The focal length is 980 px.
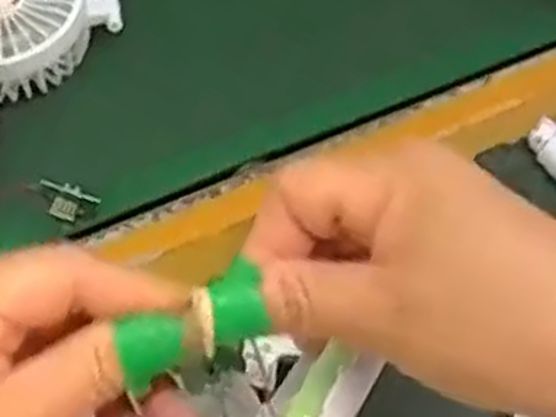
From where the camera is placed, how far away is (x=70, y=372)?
0.27 metres

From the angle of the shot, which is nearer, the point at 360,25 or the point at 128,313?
the point at 128,313

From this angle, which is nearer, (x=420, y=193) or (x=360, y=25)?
(x=420, y=193)

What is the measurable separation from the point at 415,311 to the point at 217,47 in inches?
13.01

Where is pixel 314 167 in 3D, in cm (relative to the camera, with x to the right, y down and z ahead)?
(1.0, -1.2, 28.6)

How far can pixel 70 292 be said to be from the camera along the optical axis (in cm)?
27.0

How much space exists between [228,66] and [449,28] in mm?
127

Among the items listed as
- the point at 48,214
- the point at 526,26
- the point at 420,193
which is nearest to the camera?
the point at 420,193

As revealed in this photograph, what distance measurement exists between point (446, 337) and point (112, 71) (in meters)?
0.35

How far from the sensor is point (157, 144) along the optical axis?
56.6 centimetres

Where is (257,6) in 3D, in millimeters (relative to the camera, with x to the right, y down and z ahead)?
(-12, -116, 564)

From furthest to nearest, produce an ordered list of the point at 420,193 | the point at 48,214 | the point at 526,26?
1. the point at 526,26
2. the point at 48,214
3. the point at 420,193

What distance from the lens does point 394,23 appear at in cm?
55.7

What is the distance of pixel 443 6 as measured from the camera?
1.817ft

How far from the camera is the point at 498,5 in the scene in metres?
0.55

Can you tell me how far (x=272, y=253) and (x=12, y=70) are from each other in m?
0.26

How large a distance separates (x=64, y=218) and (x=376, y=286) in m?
0.24

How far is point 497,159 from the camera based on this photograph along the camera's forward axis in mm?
491

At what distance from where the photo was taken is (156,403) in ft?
0.98

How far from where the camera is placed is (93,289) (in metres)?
0.27

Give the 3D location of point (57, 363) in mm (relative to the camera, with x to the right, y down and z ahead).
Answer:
(-61, 43, 268)

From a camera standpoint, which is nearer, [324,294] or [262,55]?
[324,294]

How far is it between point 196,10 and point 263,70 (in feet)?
0.17
